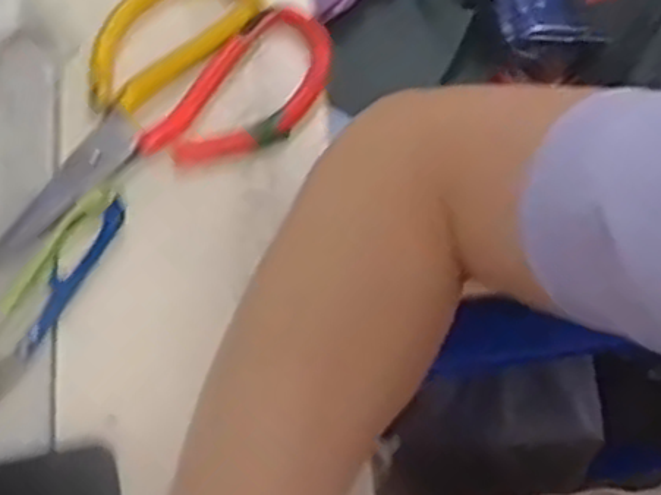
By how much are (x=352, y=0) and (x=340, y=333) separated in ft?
1.377

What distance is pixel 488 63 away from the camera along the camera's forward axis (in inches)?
27.63

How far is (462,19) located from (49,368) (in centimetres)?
45.4

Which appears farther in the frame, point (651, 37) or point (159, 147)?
point (651, 37)

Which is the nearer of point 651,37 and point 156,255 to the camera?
point 156,255

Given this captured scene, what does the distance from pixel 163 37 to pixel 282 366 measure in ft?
0.620

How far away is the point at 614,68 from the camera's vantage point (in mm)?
673

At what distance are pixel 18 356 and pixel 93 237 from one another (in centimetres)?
5.8

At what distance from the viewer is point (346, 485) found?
1.157 ft

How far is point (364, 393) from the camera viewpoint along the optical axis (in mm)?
357

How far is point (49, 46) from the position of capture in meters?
0.451

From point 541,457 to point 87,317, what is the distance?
0.573 m

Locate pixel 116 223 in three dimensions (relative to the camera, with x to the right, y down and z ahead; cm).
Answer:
(-9.2, -1.0, 40.1)

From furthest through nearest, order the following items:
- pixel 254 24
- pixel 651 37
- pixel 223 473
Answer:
1. pixel 651 37
2. pixel 254 24
3. pixel 223 473

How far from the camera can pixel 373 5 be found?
0.721 metres

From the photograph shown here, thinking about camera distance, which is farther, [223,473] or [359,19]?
[359,19]

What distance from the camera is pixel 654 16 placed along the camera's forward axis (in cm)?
66.5

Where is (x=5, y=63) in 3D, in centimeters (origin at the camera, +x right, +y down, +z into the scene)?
(-15.5, -8.8, 44.4)

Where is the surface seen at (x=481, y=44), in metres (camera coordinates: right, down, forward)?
(0.112, -0.151, 0.705)

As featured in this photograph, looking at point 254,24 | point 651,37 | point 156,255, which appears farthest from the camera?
point 651,37

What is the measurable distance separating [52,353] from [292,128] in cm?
14.6

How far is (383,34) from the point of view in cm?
71.7

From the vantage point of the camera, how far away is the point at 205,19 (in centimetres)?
45.8
